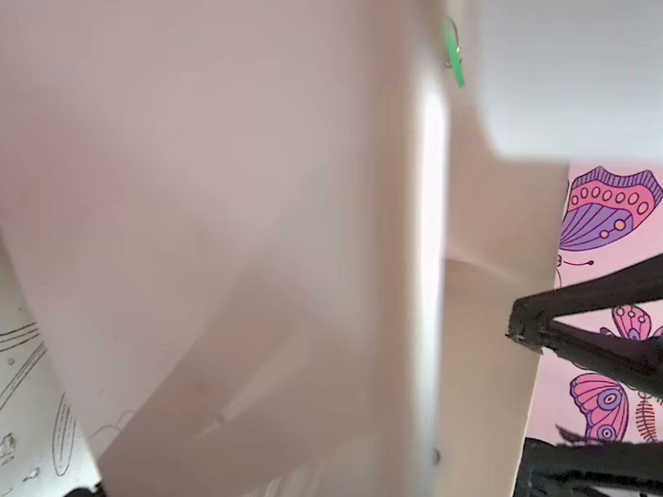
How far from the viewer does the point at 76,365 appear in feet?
0.25

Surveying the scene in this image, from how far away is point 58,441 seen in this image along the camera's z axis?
0.545ft

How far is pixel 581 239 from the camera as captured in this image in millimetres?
682

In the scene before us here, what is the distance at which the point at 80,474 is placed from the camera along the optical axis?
17.5 centimetres

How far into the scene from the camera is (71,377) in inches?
3.10

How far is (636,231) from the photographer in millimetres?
651
